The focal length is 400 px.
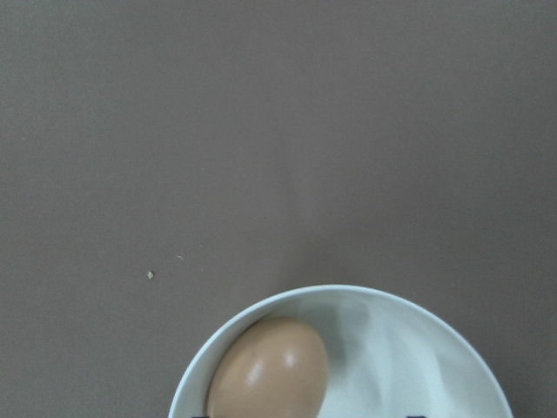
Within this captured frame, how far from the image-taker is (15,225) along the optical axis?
0.200m

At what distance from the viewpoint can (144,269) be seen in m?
0.194

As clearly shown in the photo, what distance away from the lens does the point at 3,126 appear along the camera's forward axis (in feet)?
0.662

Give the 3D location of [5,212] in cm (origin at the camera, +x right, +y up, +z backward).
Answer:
(-13.6, -0.1, -20.0)

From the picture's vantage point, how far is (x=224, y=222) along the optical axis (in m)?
0.192

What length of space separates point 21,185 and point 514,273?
238 mm

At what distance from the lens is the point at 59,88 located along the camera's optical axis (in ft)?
0.657

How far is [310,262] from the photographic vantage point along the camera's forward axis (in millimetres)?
188

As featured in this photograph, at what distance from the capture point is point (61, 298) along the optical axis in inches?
7.76

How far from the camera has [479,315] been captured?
0.182 metres

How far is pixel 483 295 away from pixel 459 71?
0.102 meters

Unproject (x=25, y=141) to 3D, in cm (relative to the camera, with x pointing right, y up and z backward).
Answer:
(-12.6, 3.5, -20.1)

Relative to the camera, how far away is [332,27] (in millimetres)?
191

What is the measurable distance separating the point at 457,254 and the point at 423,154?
0.158 feet

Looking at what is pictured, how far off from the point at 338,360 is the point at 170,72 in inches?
6.15

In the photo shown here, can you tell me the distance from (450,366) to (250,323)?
3.35 inches

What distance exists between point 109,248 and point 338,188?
0.114m

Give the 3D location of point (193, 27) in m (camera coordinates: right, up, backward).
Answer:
(-0.041, 0.089, -0.196)
